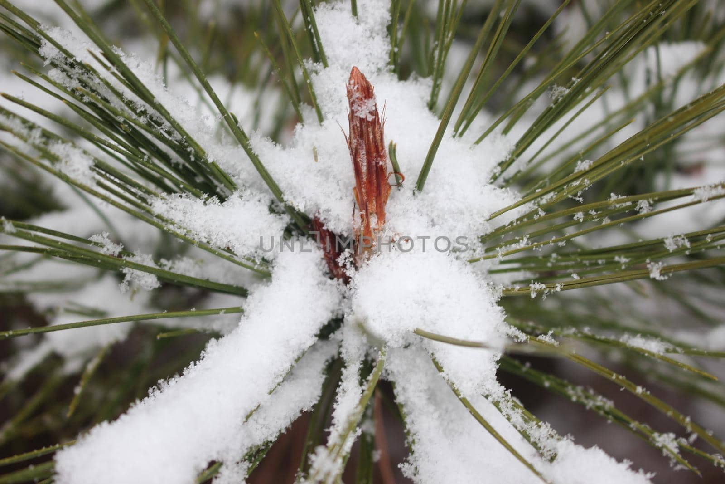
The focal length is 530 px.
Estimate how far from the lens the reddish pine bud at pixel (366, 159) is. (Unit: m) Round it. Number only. 0.07
